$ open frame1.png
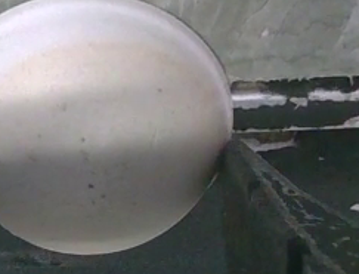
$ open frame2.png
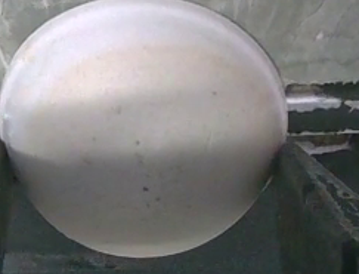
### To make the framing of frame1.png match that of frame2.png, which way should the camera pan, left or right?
Left

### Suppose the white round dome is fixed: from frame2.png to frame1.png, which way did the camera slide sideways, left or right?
Right

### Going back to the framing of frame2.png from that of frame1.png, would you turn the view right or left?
Left

